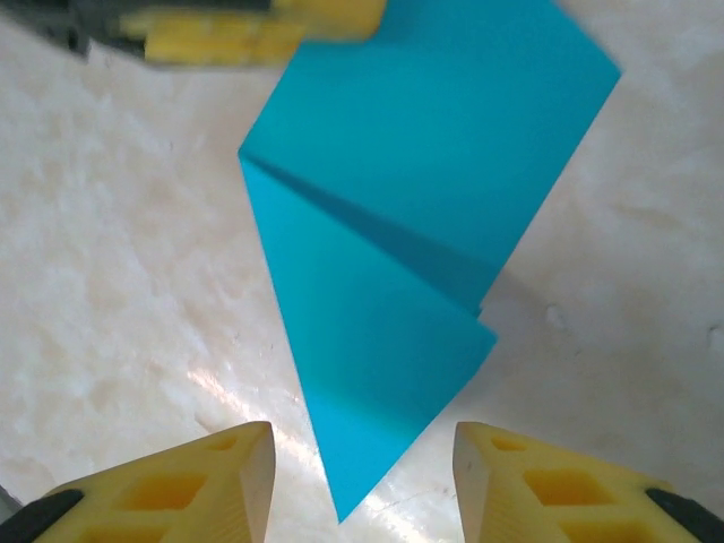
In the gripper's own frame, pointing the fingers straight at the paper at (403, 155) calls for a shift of 1.3 centimetres right and 4.4 centimetres up.
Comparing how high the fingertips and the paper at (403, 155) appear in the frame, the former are lower.
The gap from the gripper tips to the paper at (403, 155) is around 9.4 centimetres.
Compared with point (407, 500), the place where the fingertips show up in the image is higher.
